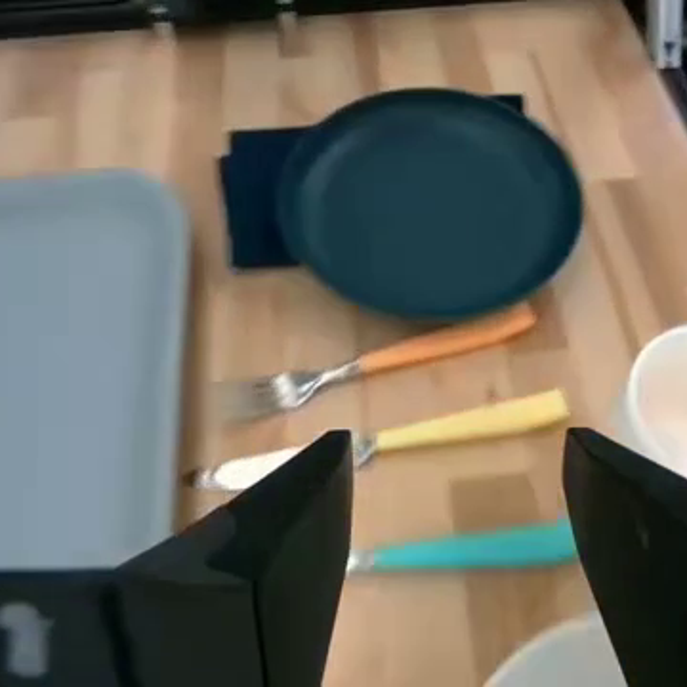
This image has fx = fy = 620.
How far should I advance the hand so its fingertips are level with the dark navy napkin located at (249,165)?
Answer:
37.3 centimetres.
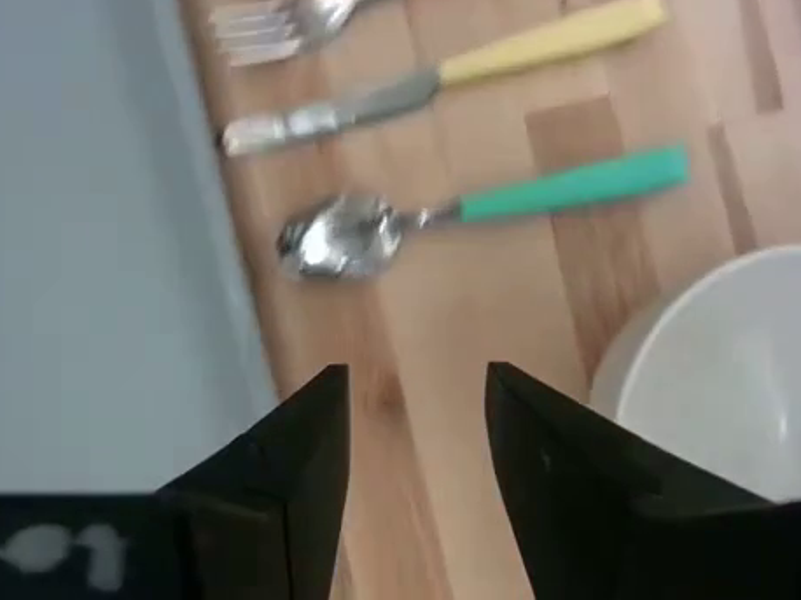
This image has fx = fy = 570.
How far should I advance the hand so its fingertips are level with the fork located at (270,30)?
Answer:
19.0 centimetres.
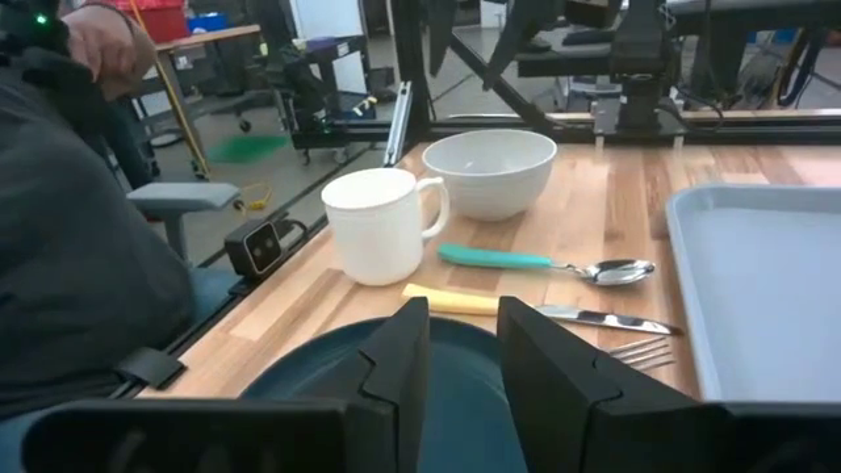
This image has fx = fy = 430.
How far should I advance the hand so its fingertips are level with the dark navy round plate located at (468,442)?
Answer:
9.2 centimetres.
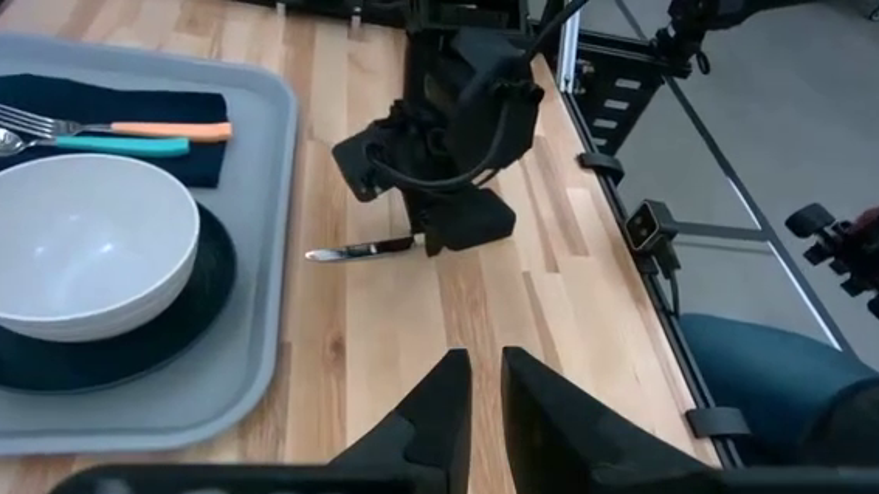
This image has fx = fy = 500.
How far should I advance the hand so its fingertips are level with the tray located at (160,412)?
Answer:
20.4 centimetres.
